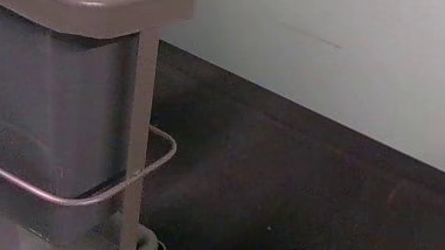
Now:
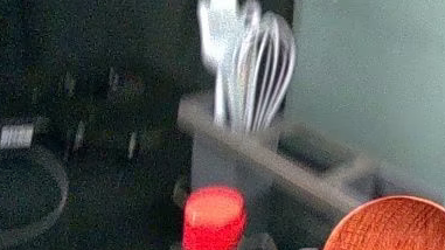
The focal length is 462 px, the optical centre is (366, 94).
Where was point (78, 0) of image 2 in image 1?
out of view
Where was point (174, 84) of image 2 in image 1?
out of view
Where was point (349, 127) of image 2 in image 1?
out of view
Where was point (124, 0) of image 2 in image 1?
out of view
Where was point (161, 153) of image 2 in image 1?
out of view
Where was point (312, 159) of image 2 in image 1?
out of view
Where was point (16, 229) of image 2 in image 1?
out of view
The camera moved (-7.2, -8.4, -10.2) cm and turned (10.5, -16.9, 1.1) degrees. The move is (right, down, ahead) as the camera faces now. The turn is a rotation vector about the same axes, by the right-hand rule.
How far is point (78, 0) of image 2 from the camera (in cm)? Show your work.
Match in image 1: out of view, so can't triangulate
Depth by eye ≈ 79.4 cm
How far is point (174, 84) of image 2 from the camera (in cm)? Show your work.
Match in image 1: out of view, so can't triangulate
Depth by eye ≈ 80.0 cm
